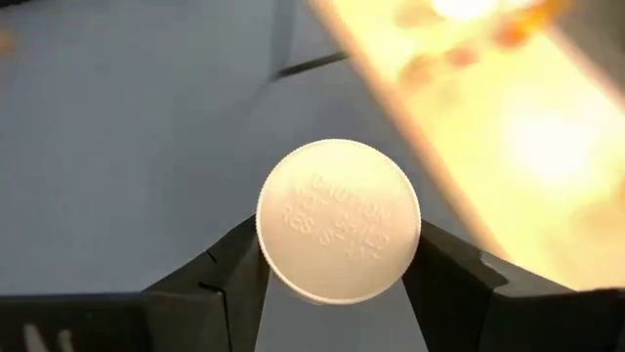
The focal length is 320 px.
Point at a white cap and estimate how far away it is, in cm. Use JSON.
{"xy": [339, 215], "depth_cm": 8.5}
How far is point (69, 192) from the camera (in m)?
0.307
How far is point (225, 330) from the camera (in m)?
0.060
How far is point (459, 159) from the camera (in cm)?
21.5
